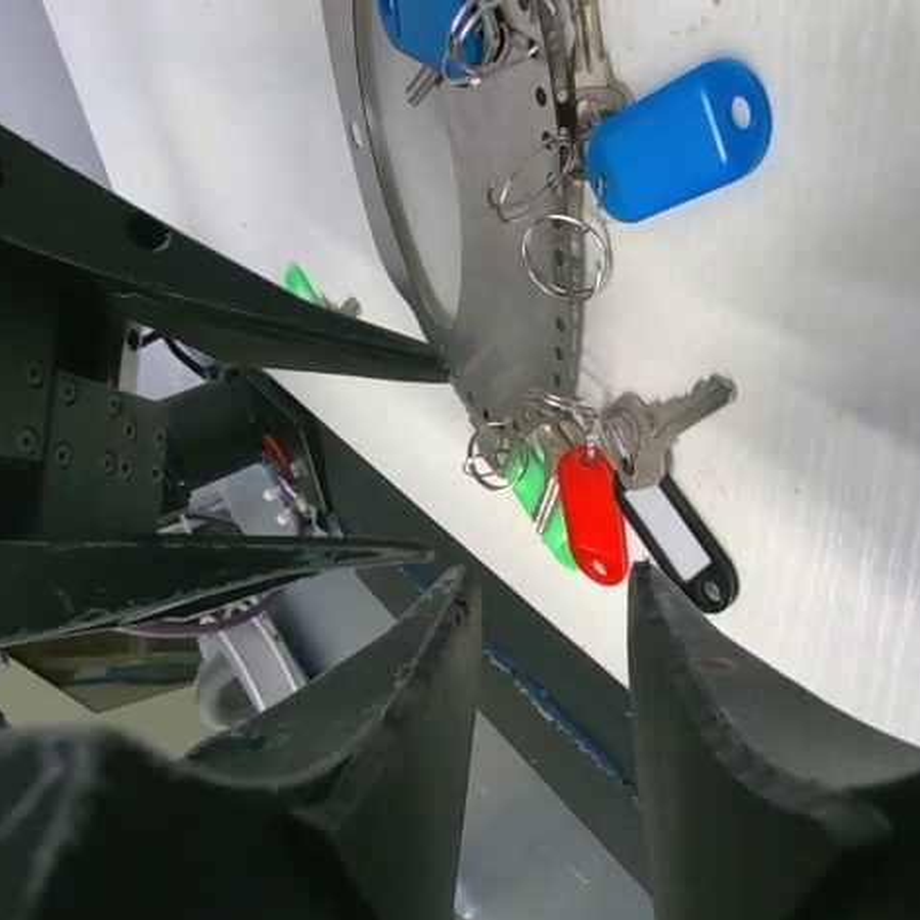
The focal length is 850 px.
1. Suppose someone pokes the silver key at (660, 419) so it slides right in the picture; does it go toward the centre or away from the centre of the frame?
a) toward the centre b) away from the centre
b
2. Within the frame, could more equal-width items be lined up side by side to the right of the silver key at (660, 419) than to its left?
a) no b) yes
a
